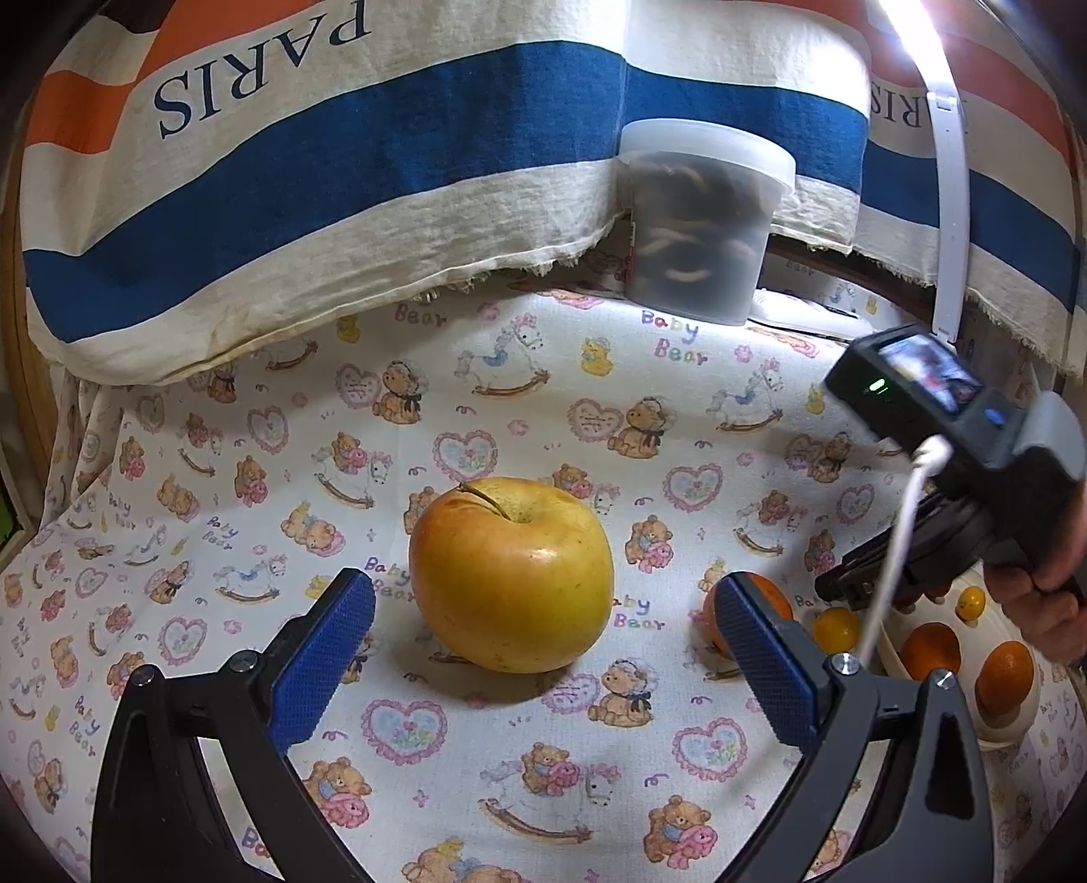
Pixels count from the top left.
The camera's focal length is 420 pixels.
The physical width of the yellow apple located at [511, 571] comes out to 81 mm.
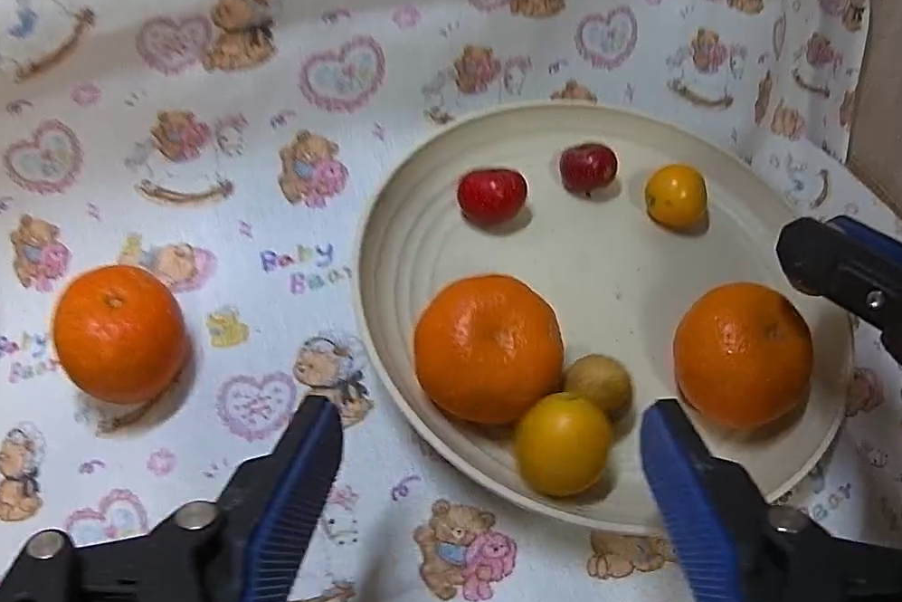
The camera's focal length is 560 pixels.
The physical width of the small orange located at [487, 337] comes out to 44 mm.
